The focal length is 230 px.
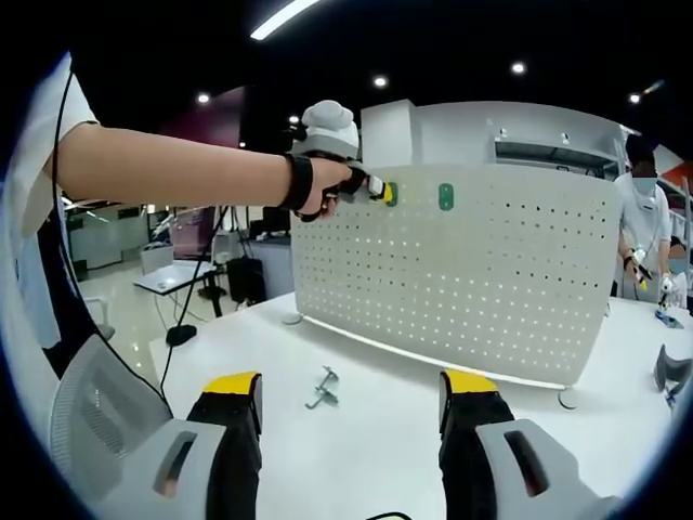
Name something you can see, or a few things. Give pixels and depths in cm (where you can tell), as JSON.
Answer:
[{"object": "white perforated mounting plate", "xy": [487, 270], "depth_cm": 32.1}, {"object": "loose metal hook", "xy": [324, 392], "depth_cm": 33.9}, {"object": "person", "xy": [642, 228]}, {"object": "white table", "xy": [379, 433], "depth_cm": 25.4}]

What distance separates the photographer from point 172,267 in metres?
0.80

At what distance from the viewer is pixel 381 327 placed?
18.60 inches

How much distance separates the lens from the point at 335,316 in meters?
0.55

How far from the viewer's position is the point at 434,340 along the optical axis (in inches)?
15.82

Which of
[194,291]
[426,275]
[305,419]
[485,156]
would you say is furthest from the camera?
[194,291]

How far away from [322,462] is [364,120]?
3.31m

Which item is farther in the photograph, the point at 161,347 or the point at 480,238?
the point at 161,347

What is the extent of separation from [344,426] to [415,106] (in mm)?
3314

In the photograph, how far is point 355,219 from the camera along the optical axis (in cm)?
45.9

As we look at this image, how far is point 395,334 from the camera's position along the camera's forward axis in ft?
1.49

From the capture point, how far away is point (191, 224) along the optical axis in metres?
0.78

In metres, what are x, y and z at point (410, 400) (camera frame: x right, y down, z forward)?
(0.099, 0.215, 0.318)

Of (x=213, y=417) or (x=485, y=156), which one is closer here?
(x=213, y=417)

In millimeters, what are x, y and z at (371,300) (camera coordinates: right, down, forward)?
(46, 69, 474)

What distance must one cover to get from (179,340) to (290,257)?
1.96 meters

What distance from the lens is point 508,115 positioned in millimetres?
1781

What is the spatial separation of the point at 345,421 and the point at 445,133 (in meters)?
3.03
